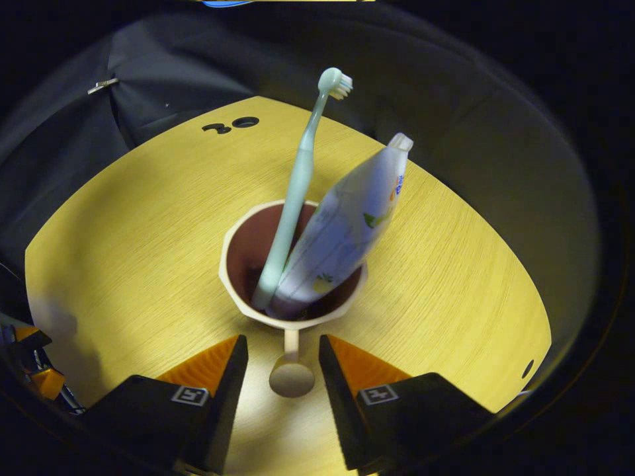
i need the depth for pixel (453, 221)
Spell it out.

two hundred sixty-five millimetres

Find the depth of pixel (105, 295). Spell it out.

one hundred fifty-six millimetres

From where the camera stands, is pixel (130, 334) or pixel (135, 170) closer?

pixel (130, 334)

